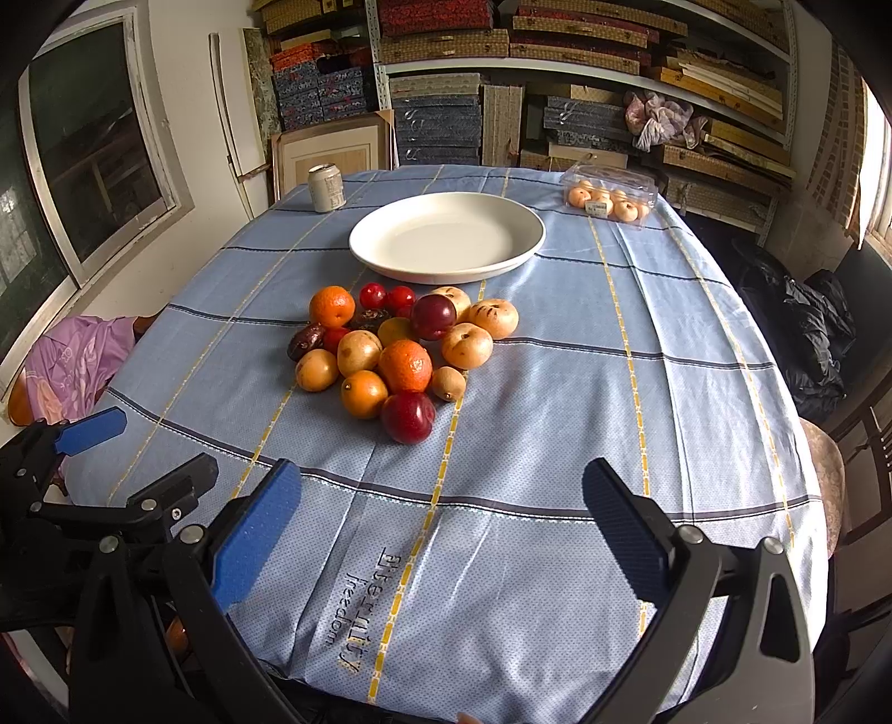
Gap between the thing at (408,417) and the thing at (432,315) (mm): 58
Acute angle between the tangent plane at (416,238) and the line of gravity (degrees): 88
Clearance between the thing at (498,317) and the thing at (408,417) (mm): 91
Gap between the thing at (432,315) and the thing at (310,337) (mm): 89
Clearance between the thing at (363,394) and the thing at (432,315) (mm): 53
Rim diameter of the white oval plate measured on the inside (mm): 247
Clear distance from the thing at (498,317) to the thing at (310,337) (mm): 137
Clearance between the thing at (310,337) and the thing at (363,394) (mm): 70
